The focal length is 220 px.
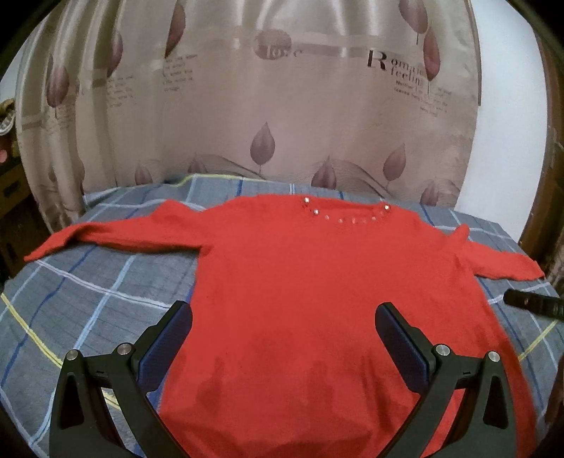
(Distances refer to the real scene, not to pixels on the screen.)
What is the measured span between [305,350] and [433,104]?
0.517 meters

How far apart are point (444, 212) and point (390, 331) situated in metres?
0.503

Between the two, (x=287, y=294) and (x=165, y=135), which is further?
(x=165, y=135)

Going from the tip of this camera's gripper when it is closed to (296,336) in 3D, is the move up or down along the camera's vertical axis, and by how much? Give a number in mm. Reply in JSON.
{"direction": "down", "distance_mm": 48}

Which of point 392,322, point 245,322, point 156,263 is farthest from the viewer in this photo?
point 156,263

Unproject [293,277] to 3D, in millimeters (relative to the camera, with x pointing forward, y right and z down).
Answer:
(230, 12, 43)

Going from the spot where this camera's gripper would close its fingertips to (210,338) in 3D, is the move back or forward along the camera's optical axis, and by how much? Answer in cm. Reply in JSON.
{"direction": "forward", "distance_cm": 2.8}

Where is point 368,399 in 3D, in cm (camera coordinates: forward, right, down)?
(11.7, 6.4, 11.9)

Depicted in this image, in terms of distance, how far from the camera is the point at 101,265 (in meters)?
0.217

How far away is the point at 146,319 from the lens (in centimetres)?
16.8

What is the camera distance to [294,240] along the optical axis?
0.947 feet

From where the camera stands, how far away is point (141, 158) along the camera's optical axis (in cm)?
42.8

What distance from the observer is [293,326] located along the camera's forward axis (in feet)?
0.579

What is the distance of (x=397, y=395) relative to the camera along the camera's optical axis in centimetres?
11.6

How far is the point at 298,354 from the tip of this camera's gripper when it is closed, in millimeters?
63

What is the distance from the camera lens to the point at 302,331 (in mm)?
172

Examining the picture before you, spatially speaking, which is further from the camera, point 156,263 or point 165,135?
point 165,135

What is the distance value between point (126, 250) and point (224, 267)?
0.157 metres

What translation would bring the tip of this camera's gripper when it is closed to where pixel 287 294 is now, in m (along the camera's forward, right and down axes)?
(0.078, 0.005, 0.021)

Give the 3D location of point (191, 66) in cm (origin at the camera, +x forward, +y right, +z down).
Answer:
(30.1, -18.1, -34.1)

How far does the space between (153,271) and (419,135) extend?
1.748 ft

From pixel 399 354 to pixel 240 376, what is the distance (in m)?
0.113

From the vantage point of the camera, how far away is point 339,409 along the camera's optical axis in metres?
0.113

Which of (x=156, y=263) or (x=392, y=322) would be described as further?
(x=156, y=263)

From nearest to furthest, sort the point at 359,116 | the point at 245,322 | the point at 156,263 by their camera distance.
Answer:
the point at 245,322, the point at 156,263, the point at 359,116

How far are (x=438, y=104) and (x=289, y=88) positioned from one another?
334 mm

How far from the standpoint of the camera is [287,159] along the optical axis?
0.444 m
